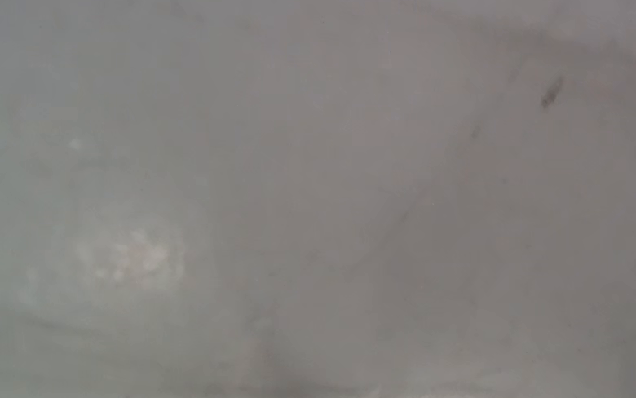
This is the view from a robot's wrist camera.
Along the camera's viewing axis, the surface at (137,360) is 83 mm out.
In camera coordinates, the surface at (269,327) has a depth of 79 mm.
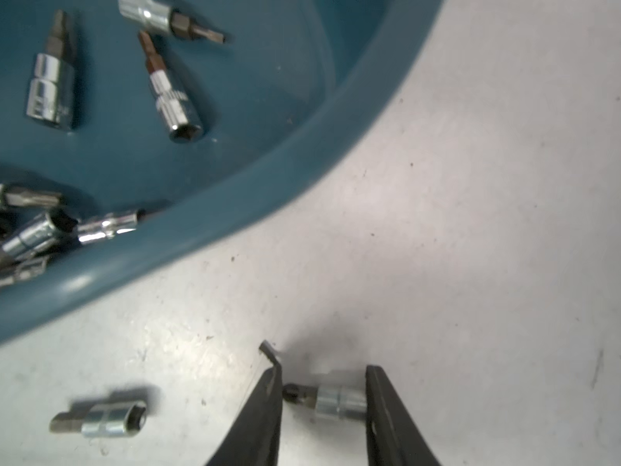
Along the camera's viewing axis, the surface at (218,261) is 101 mm out.
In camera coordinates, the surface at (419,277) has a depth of 96 mm.
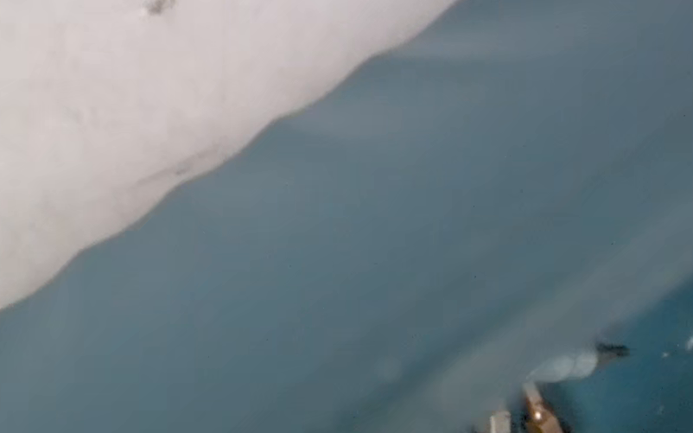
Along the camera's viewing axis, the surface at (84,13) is 71 mm out.
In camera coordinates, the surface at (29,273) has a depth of 77 mm.
